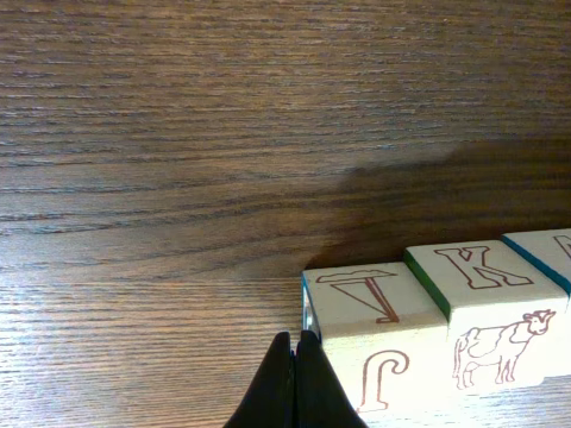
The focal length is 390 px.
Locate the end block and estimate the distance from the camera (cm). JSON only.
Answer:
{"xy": [376, 327], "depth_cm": 8.8}

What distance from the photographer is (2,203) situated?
9.6cm

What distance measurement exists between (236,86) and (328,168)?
3.2cm

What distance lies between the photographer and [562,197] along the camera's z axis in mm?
117

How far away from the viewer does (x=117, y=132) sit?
3.67 inches

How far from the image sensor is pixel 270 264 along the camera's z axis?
11.2 cm

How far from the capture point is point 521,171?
11.1 centimetres

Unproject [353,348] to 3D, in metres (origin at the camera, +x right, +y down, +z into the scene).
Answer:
(0.016, 0.031, 0.088)

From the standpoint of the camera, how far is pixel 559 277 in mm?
94

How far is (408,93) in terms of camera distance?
0.323 ft

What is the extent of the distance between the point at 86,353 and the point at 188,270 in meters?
0.041

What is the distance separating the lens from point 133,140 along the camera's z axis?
0.310ft

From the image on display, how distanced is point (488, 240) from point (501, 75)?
0.162ft

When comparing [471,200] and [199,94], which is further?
[471,200]

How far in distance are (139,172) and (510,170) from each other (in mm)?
104

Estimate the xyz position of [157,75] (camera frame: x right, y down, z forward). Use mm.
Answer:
(-29, -32, 90)

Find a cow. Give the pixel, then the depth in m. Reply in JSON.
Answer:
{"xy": [483, 312], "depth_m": 0.088}

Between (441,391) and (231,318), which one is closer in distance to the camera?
(441,391)
